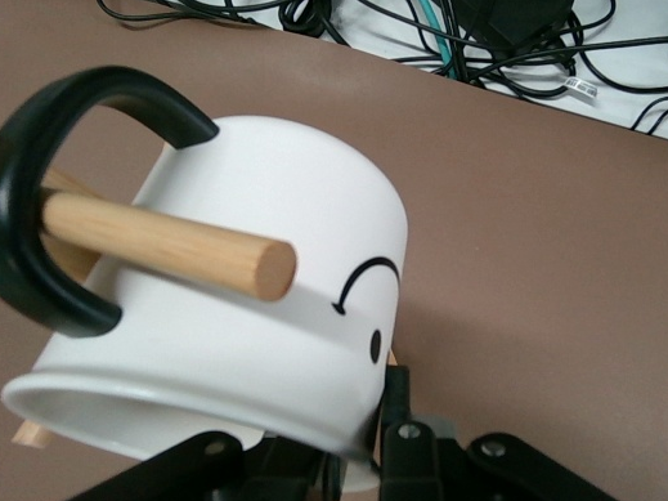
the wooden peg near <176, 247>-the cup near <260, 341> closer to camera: the wooden peg
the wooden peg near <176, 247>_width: 0.01m
